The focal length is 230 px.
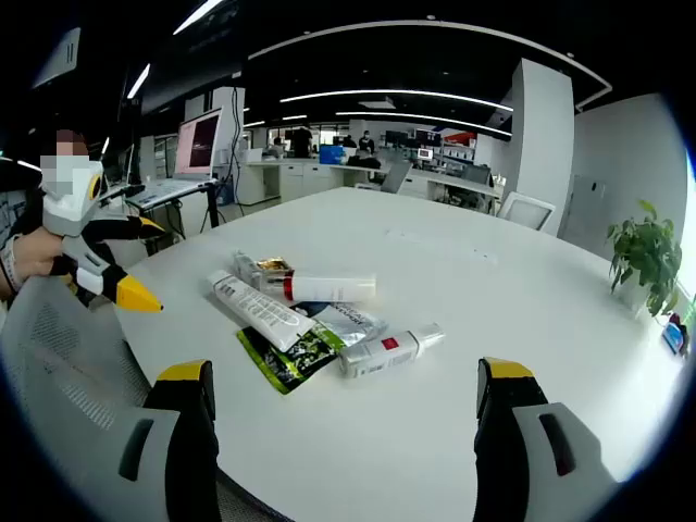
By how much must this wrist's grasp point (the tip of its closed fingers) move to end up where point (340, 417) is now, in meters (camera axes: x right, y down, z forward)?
(-0.015, 0.087, 0.049)

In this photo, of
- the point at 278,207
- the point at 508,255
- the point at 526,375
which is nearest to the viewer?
the point at 526,375

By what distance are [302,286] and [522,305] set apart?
1.278 feet

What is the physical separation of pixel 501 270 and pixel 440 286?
20.8 cm

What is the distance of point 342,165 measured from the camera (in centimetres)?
256.8

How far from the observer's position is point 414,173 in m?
2.478

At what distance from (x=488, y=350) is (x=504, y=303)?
0.446ft

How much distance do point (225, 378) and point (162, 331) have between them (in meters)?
0.138

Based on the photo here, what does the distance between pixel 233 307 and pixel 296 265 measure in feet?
0.539

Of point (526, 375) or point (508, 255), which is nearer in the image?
point (526, 375)

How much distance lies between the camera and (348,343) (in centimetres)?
25.8

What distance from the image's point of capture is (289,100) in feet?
14.623

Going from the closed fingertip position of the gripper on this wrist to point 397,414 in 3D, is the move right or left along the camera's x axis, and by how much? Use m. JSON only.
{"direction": "right", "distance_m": 0.039}

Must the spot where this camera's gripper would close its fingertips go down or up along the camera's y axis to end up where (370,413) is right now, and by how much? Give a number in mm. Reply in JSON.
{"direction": "down", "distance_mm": 87}

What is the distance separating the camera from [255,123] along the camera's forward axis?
4.566 m

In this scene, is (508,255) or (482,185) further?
(482,185)

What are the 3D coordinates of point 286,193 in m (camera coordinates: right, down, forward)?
(-0.791, -0.939, 2.983)

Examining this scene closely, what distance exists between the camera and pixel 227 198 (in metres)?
3.450

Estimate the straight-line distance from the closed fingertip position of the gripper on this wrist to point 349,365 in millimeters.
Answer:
89

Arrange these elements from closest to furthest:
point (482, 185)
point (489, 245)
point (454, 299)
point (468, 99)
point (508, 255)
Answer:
1. point (454, 299)
2. point (508, 255)
3. point (489, 245)
4. point (482, 185)
5. point (468, 99)

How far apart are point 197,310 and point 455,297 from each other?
41.1cm

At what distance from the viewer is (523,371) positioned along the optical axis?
73mm

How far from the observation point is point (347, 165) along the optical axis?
2.586m

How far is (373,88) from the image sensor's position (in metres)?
3.988

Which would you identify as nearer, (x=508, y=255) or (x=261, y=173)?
(x=508, y=255)

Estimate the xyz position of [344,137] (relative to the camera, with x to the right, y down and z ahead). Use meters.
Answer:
(-0.009, -3.002, 5.000)

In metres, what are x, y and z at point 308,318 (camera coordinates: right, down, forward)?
(-0.047, 0.074, 0.293)
